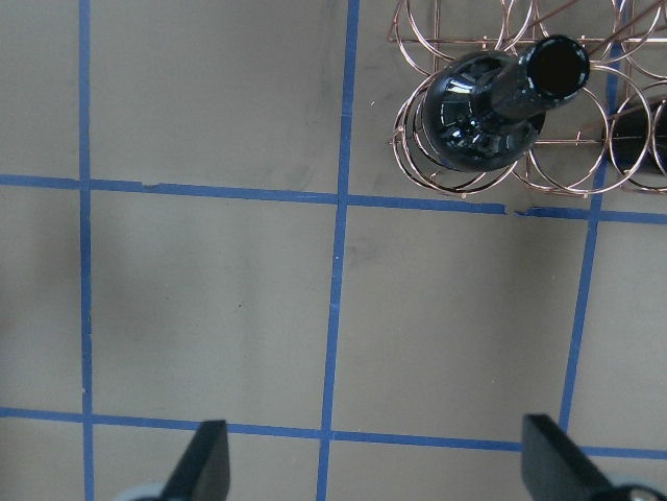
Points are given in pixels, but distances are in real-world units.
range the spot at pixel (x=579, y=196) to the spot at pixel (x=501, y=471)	28.6 cm.
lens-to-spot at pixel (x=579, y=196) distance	44.9 cm.
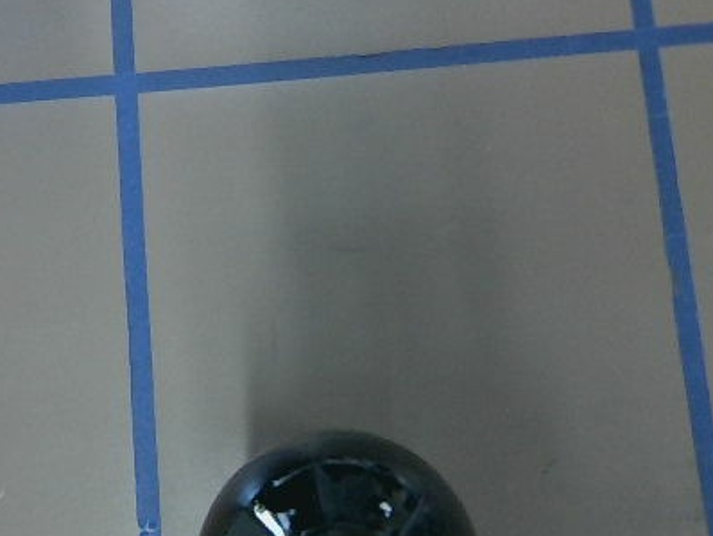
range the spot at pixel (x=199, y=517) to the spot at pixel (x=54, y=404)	8.0 cm.
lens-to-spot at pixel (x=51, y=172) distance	36.6 cm.
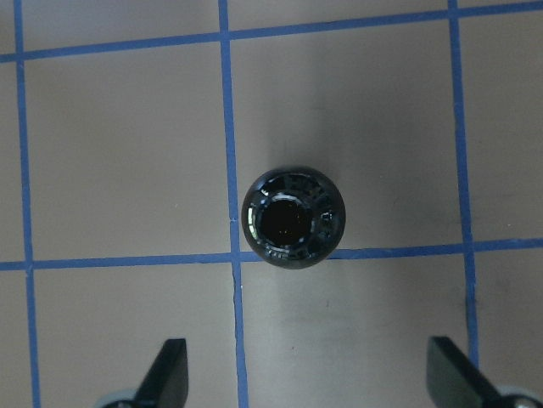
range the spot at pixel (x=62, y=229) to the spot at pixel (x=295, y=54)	31.5 cm.
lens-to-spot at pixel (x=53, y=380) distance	42.9 cm.
